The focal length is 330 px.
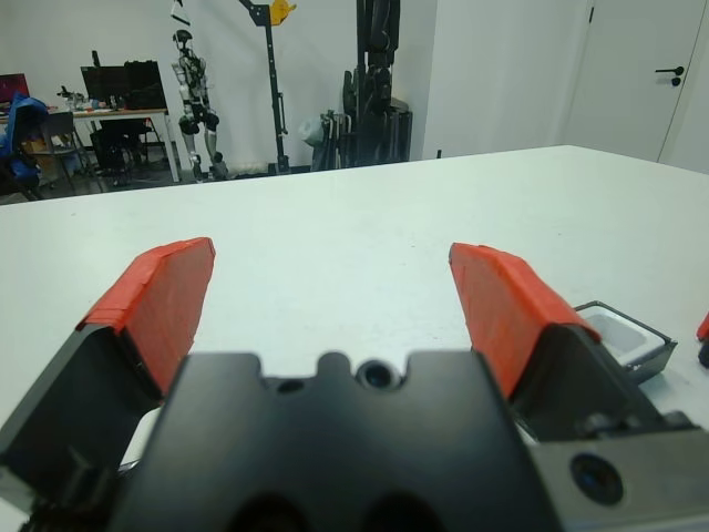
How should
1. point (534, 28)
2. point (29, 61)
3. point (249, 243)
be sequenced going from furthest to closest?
point (29, 61) > point (534, 28) > point (249, 243)

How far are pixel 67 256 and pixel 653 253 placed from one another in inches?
21.95

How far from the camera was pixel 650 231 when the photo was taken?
11.95 inches

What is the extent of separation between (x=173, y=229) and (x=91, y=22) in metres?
3.84

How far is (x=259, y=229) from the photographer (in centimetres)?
37.7

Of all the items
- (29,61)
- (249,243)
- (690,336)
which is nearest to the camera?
(690,336)

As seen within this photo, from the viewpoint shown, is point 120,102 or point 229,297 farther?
point 120,102

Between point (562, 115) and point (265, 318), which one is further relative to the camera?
point (562, 115)

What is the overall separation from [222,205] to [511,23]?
2.52 meters

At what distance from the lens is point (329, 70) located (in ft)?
9.44

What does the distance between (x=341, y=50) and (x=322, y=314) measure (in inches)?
127.23

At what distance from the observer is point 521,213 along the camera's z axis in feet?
1.19

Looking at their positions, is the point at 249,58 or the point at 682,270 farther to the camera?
the point at 249,58

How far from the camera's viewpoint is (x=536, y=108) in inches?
90.88

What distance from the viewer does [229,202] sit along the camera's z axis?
478 mm

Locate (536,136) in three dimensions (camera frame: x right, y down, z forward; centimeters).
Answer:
(147.3, -102.7, 240.5)

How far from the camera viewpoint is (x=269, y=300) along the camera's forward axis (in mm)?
257

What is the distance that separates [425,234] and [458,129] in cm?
239.1

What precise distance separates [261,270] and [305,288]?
53mm

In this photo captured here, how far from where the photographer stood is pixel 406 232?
34.4 cm

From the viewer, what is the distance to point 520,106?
7.549 feet

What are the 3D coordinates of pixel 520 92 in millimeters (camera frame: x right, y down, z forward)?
(1269, -1265, 2253)

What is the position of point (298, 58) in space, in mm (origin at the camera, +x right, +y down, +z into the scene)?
(-295, -1866, 2815)
